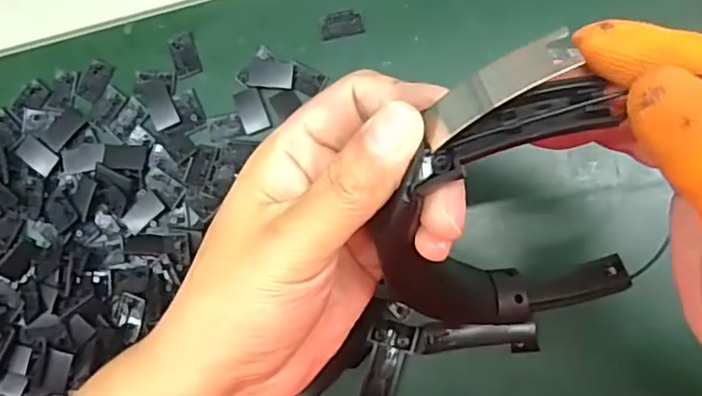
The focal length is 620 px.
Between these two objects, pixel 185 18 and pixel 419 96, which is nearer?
pixel 419 96

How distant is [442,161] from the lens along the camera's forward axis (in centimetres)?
18.1

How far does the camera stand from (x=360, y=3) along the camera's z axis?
0.363 meters

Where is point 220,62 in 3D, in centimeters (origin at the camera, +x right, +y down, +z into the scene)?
(-7.8, -8.1, 36.7)

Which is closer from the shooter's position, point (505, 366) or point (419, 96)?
point (419, 96)

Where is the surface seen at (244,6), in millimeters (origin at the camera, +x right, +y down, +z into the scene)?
(-64, -114, 368)

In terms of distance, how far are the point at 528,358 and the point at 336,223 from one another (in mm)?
204

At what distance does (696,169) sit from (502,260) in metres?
0.216

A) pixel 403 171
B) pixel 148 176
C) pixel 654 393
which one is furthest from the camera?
pixel 148 176

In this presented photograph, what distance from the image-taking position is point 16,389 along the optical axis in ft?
1.155

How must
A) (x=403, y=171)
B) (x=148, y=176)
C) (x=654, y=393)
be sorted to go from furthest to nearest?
(x=148, y=176), (x=654, y=393), (x=403, y=171)

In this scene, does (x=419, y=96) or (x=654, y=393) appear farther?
(x=654, y=393)

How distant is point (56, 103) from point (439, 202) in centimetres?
28.5

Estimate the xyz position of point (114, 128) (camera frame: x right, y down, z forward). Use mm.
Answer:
(-142, -42, 368)

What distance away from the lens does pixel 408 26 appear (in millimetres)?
361

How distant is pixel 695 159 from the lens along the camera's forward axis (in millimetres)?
165

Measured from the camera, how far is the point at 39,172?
1.203 feet

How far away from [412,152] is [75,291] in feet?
0.850

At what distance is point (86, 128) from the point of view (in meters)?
0.369

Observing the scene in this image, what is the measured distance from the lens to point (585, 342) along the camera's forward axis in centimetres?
34.0

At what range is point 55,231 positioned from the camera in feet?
1.190

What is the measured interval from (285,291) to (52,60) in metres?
0.277

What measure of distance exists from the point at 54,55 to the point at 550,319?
33.3 centimetres
